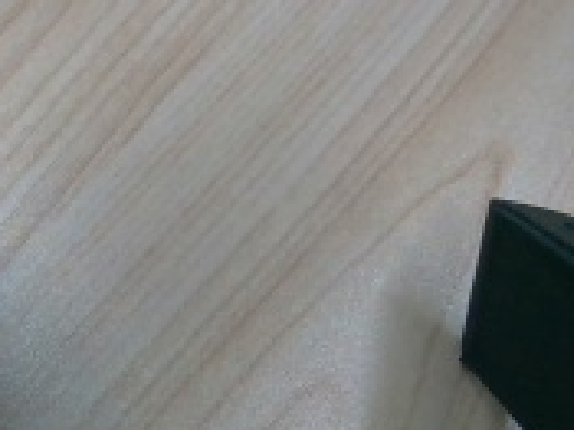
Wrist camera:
Q1. Camera distance of the spot at column 546, row 57? Roughly is fine.
A1. 14 cm

Q2. Estimate the distance from the camera to the spot at column 359, row 205. Roughly is fine.
A2. 12 cm

Q3. Less than 5.8 cm from the camera: is that where the spot at column 96, row 93 is?
A3. no

Q4. Say the depth of the spot at column 434, row 411. Roughly is fine.
A4. 10 cm

